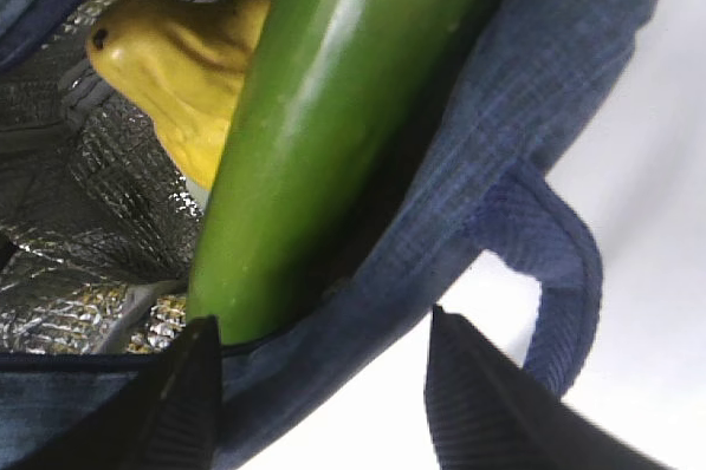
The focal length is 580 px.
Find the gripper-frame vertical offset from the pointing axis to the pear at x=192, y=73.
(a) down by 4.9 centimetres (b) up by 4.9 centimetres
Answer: b
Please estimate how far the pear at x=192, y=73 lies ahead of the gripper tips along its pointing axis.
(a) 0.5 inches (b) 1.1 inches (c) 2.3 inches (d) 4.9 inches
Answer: c
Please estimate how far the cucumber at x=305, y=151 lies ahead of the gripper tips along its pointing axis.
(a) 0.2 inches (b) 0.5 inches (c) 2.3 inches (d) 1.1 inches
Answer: d
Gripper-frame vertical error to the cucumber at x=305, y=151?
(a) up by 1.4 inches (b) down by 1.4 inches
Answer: a
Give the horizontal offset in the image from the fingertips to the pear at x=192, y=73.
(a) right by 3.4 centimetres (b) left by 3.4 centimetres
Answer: b
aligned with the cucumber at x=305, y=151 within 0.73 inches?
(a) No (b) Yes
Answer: a
